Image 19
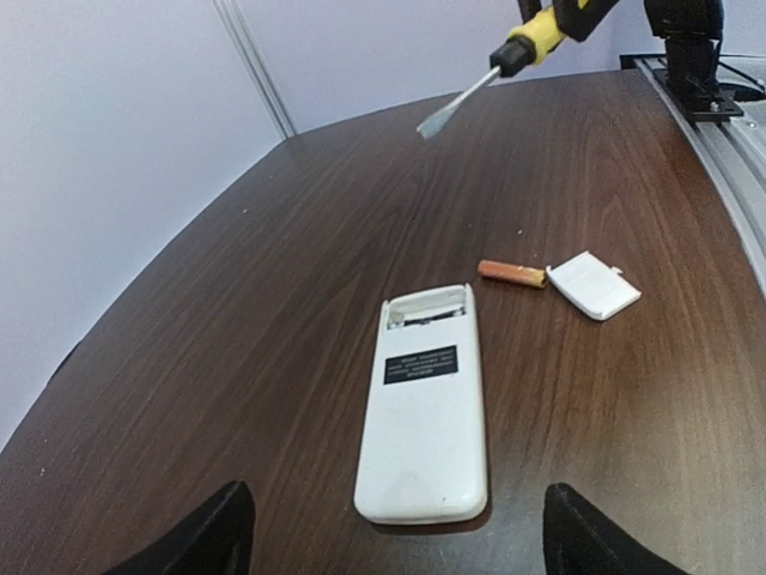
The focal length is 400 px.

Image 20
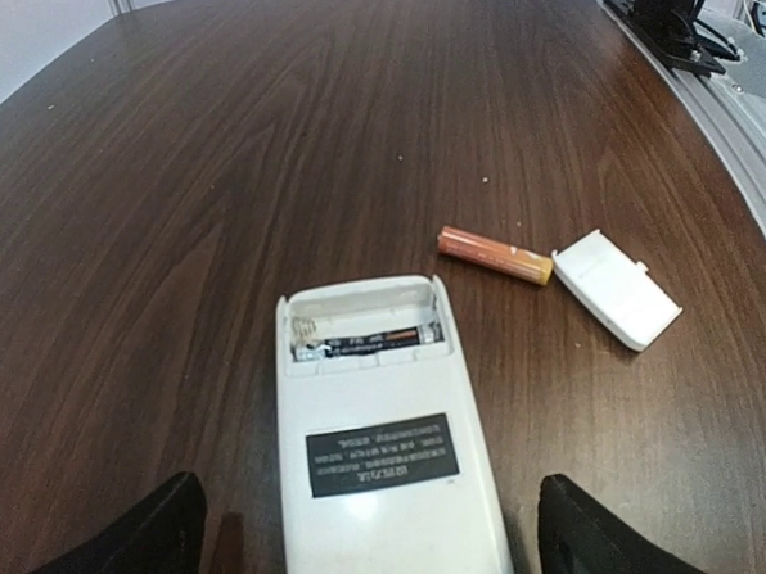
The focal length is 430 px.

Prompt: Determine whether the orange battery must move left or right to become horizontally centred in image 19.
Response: Left

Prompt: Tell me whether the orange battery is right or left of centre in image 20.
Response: Right

